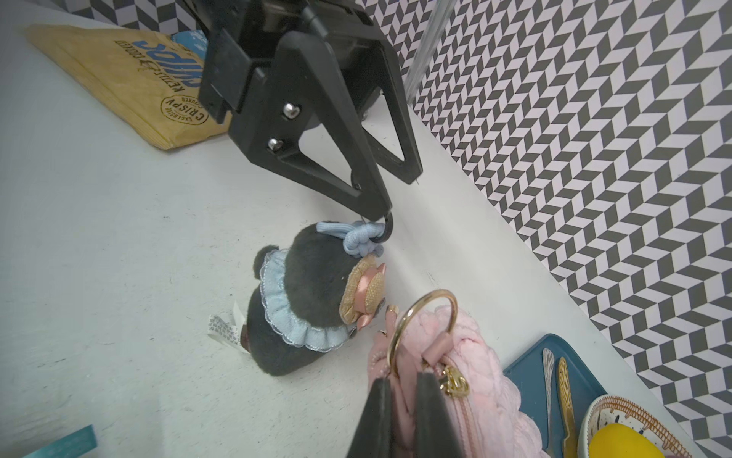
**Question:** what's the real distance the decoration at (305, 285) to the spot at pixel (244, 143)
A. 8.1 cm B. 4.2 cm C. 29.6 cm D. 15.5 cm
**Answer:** A.

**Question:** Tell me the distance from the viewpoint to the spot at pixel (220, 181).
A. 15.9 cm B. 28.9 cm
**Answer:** B.

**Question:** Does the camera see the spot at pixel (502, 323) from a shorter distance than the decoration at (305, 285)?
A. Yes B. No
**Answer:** B.

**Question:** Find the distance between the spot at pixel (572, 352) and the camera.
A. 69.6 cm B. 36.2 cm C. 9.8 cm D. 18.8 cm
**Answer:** B.

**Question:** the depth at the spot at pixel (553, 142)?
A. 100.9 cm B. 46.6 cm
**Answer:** B.

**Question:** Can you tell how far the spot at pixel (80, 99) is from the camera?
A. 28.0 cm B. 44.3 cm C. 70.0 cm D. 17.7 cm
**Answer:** A.

